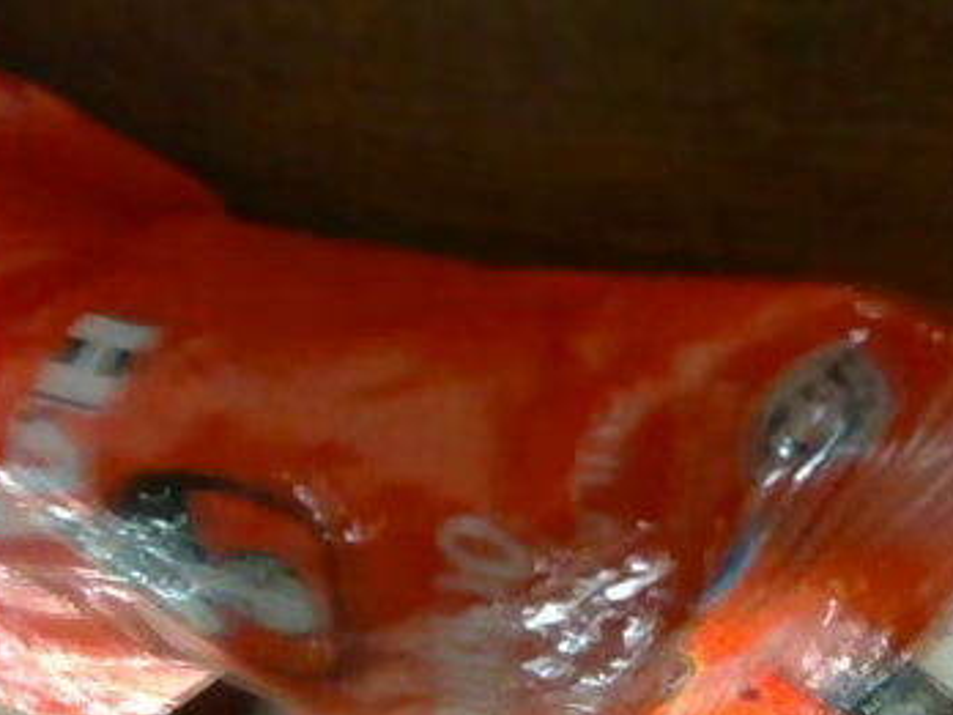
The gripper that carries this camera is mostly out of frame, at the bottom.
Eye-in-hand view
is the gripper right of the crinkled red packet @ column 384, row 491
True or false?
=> true
